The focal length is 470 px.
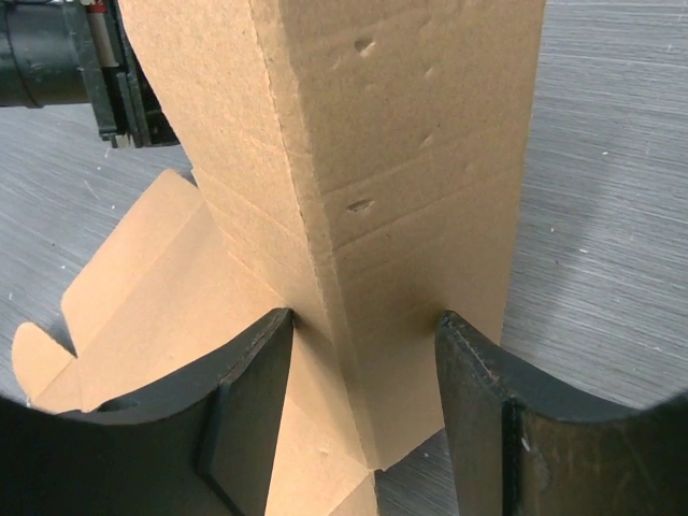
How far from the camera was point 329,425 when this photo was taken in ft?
0.592

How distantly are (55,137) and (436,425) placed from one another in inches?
20.60

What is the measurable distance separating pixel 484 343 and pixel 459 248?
1.28 inches

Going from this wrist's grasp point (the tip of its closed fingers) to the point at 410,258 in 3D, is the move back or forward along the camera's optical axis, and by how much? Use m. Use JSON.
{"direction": "back", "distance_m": 0.026}

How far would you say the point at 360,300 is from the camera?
0.121 meters

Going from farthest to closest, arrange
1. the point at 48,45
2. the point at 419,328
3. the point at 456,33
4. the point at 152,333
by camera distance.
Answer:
the point at 152,333 > the point at 48,45 > the point at 419,328 > the point at 456,33

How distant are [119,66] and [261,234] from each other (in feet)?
0.685

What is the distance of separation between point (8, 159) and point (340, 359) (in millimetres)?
573

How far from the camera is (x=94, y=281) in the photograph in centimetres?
40.3

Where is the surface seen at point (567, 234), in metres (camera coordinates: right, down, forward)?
(0.133, -0.014, 0.268)

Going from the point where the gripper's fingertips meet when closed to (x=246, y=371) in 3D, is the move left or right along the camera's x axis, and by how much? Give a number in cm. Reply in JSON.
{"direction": "left", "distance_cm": 2.5}

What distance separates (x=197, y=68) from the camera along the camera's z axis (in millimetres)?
106

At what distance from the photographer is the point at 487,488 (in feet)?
0.271

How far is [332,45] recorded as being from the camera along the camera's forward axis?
83 mm

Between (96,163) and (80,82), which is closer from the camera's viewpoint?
(80,82)

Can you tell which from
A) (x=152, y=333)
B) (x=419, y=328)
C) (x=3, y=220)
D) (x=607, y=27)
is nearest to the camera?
(x=419, y=328)

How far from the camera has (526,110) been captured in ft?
0.382

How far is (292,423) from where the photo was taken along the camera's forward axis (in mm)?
283

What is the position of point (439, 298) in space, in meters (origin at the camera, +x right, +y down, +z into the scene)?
(0.029, 0.012, 0.139)

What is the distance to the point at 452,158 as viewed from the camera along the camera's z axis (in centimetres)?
11.2

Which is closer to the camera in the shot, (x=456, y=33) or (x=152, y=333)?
(x=456, y=33)

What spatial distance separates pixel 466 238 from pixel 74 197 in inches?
17.92

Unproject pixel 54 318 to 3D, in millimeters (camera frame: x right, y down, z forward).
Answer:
(-258, 54, 426)

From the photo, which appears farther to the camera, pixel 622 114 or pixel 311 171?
pixel 622 114

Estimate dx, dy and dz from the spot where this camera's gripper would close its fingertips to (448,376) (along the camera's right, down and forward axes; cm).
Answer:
(2.3, 1.2, -2.8)

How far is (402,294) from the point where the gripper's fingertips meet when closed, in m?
0.025
